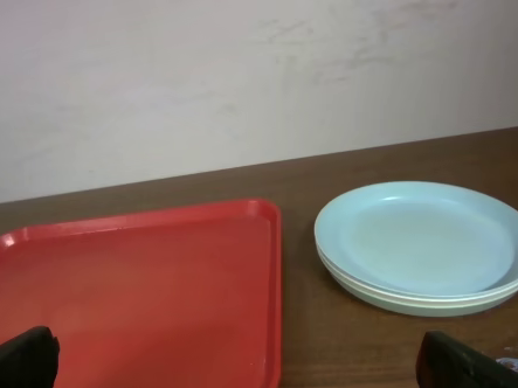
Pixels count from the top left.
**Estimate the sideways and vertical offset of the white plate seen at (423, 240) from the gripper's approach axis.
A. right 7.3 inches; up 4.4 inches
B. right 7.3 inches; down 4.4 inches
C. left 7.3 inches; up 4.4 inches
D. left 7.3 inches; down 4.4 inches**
B

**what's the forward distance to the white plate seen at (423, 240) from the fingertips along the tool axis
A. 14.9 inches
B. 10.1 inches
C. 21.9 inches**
B

